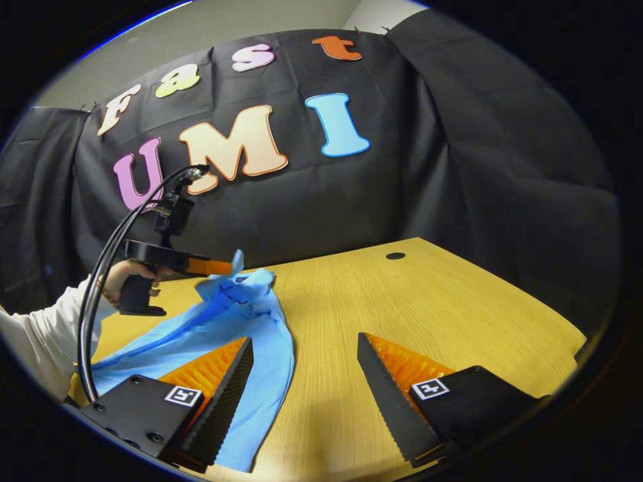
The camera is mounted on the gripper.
Say the depth of the light blue shirt at [248, 321]. I need it in centimeters. Approx. 35.0 cm.
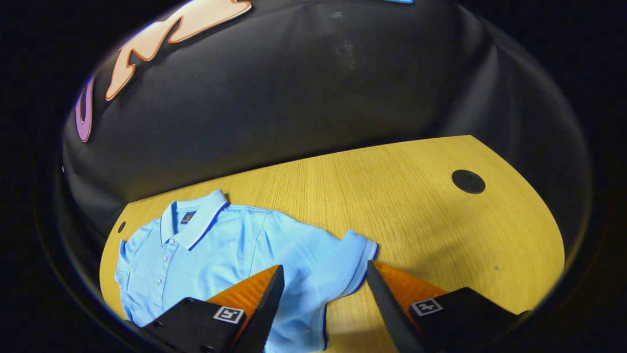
Say the depth of the sleeve at [351, 261]. I need it in centimeters. Approx. 13.5 cm.
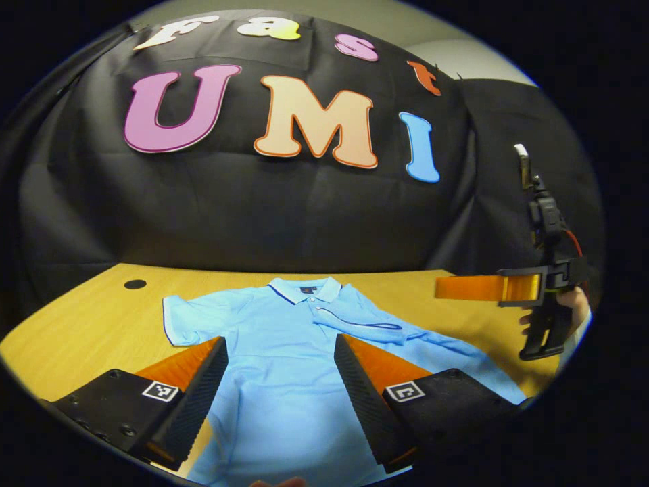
Say the depth of the light blue polo shirt at [271, 365]. I need it in centimeters. Approx. 20.7 cm.
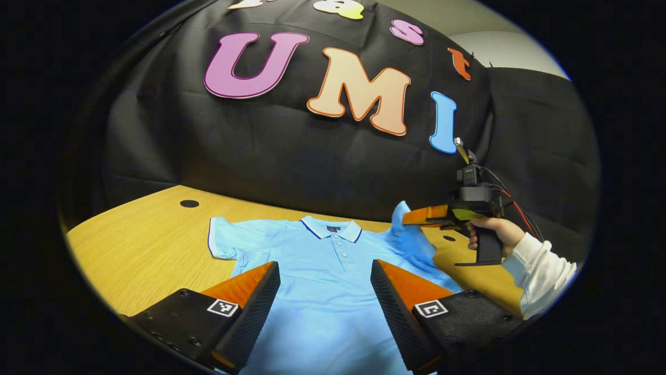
Say the depth of point [423, 88]. I need it in centimeters. Approx. 54.6 cm.
